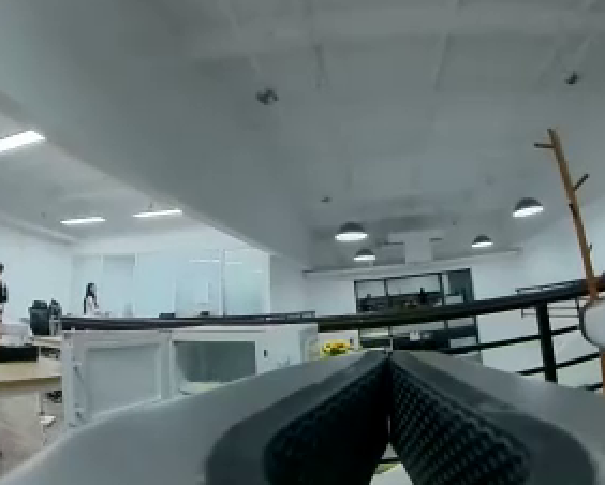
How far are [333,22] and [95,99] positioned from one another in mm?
2156

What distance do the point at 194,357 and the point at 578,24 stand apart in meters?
4.206

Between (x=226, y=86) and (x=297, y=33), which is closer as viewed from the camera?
(x=297, y=33)

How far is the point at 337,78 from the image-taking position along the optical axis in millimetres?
3356

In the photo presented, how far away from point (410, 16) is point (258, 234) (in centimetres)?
366.2

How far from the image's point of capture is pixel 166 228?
6204 mm

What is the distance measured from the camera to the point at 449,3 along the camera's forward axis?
2265mm

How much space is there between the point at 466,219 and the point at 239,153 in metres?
5.203

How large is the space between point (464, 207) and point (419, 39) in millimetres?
4370

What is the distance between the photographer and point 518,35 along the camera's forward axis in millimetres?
2429

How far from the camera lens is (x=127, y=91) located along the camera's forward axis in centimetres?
248.5

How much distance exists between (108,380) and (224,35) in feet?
10.220

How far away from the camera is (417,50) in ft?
9.441

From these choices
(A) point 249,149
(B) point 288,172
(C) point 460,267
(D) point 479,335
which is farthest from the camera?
(D) point 479,335

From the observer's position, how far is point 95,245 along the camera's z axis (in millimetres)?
6430

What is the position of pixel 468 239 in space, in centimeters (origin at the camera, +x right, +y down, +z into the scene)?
(366.8, 0.0, 660.0)

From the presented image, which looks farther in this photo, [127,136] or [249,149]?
[249,149]

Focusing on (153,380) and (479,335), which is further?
(479,335)

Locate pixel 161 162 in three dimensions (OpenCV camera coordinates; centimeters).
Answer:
(-135.4, -72.6, 302.8)

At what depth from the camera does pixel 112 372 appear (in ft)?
2.655

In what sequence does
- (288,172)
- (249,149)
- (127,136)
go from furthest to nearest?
(288,172)
(249,149)
(127,136)

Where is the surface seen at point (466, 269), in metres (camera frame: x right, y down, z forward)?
(3.556, 0.675, 6.544)

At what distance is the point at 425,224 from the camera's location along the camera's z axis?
263.87 inches
